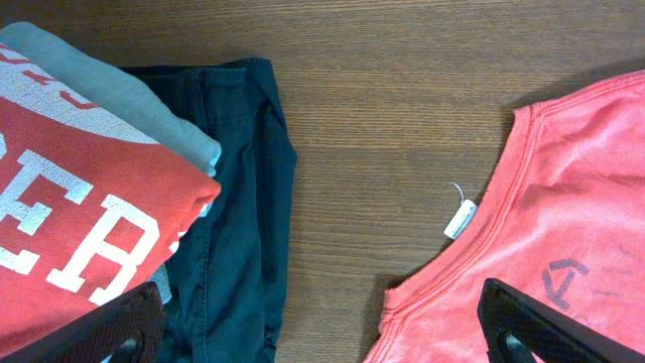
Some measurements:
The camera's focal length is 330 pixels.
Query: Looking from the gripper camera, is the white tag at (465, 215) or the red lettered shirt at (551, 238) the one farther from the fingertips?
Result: the red lettered shirt
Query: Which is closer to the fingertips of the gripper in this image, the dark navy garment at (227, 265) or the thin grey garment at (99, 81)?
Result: the dark navy garment
